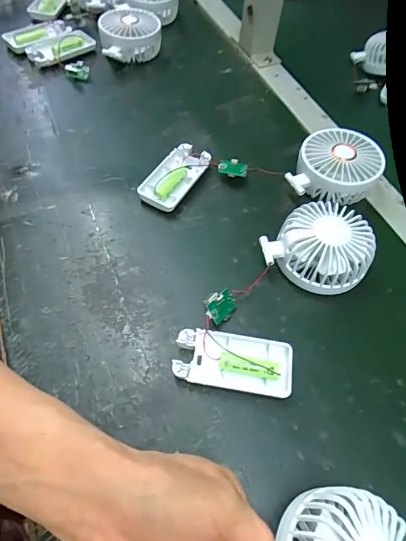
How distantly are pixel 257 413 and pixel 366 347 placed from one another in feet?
0.386

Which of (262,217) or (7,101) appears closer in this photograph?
(262,217)

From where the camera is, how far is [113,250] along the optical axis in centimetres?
38.5

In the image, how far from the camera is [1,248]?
379 millimetres

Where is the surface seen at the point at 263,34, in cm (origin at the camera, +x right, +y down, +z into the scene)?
(8.9, -34.8, 57.1)

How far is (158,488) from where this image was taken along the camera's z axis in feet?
0.608

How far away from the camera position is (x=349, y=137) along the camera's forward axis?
1.433ft

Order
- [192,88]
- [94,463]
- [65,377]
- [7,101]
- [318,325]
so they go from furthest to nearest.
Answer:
[192,88]
[7,101]
[318,325]
[65,377]
[94,463]

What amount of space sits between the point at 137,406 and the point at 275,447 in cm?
11.1

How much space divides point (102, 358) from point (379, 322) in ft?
0.818

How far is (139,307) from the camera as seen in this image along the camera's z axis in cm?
35.3

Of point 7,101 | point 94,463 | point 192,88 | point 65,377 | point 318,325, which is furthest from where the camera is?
point 192,88

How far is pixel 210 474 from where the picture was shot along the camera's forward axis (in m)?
0.203

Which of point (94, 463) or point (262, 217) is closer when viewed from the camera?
point (94, 463)

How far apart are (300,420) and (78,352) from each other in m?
0.190

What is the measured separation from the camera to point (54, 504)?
197mm

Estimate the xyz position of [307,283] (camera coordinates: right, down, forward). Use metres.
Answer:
(0.097, 0.012, 0.358)

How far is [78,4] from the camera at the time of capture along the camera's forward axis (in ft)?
2.013

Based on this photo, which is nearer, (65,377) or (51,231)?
(65,377)

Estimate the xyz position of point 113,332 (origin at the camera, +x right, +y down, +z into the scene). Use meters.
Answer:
(-0.078, 0.054, 0.339)

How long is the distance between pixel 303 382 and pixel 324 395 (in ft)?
0.065

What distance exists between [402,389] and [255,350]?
0.127 meters

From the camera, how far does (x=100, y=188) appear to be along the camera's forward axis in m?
0.428
